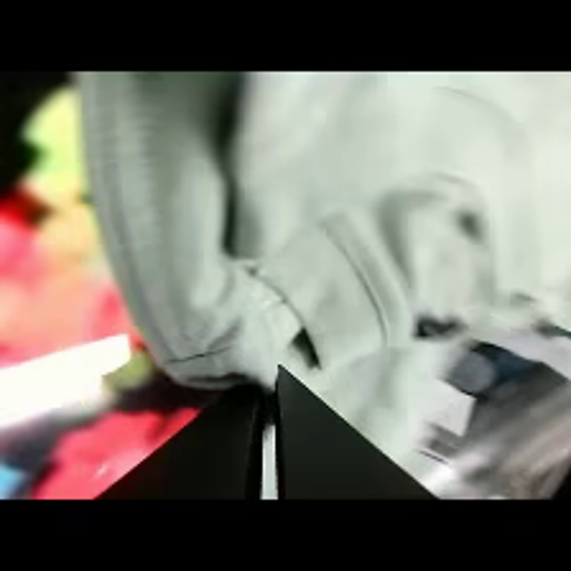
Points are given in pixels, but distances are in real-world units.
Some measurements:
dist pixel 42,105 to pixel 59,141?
0.7 centimetres
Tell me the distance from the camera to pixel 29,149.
11.5 centimetres
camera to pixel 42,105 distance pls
11.2 centimetres
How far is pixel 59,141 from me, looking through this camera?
11.7 centimetres
